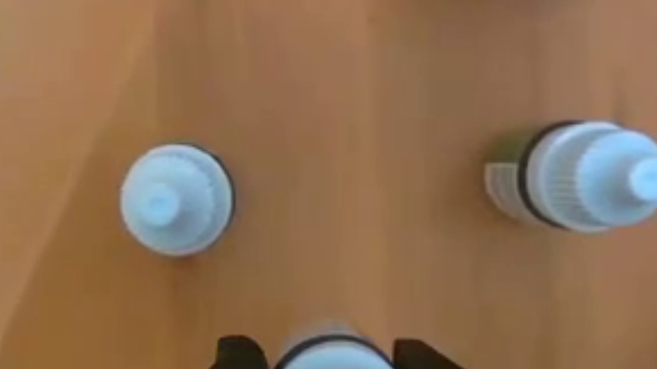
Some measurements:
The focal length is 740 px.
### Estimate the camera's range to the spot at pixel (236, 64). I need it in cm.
15.1

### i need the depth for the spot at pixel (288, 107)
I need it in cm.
15.2

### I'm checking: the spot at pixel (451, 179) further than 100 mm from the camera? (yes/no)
yes

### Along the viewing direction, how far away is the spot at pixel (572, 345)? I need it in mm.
157

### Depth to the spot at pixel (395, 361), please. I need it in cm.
9.8

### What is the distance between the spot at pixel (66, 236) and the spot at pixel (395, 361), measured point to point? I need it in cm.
8.2

